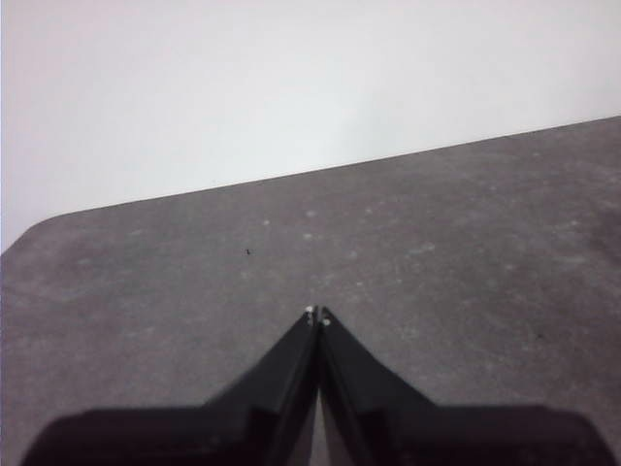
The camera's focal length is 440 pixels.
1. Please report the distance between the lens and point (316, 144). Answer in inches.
Maybe 30.8in.
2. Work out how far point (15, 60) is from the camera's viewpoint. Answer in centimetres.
That's 64.0cm.
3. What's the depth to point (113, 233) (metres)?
Roughly 0.647m from the viewpoint.
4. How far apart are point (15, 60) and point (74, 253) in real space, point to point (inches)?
That's roughly 11.9in.
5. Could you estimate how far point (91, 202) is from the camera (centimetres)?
I'd say 75.1cm.
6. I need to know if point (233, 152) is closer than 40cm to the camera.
no
